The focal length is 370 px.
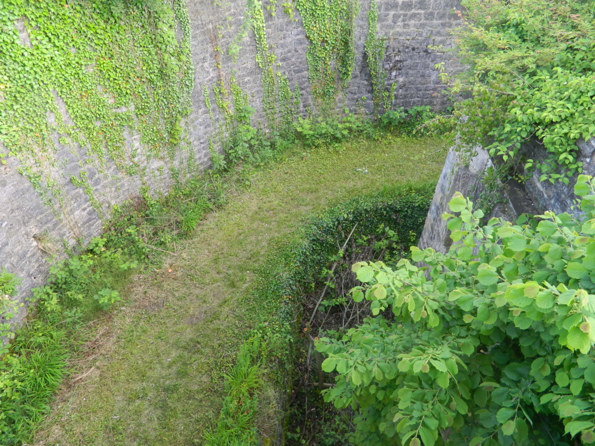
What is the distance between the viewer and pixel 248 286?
17.6 feet

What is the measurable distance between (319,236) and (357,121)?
13.1 feet

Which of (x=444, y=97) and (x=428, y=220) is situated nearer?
(x=428, y=220)

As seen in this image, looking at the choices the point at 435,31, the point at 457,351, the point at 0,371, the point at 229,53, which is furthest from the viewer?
the point at 435,31

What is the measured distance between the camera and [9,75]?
423cm

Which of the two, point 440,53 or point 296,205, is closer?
point 296,205

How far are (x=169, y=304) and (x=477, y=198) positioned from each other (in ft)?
13.8

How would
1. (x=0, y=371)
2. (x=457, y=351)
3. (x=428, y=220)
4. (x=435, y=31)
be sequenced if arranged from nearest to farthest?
1. (x=457, y=351)
2. (x=0, y=371)
3. (x=428, y=220)
4. (x=435, y=31)

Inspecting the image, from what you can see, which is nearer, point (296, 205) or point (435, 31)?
point (296, 205)

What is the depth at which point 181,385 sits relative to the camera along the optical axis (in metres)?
4.21

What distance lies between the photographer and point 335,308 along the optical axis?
20.6 ft

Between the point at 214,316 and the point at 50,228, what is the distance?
98.1 inches

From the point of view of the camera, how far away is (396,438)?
2781mm

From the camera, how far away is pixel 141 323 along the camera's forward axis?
4.90 m

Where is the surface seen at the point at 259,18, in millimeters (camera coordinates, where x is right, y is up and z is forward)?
(-759, 4085, 7477)

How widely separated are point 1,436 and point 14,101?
3.57 metres

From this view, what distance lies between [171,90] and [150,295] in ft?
11.4

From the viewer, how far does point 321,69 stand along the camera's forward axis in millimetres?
8555

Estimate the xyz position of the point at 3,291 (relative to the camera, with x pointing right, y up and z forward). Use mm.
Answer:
(-3306, -768, 4219)

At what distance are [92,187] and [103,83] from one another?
1.50 metres

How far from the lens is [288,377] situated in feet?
15.0

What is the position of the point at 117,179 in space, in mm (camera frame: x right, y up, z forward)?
(-2841, 682, 5902)

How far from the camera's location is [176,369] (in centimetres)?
439
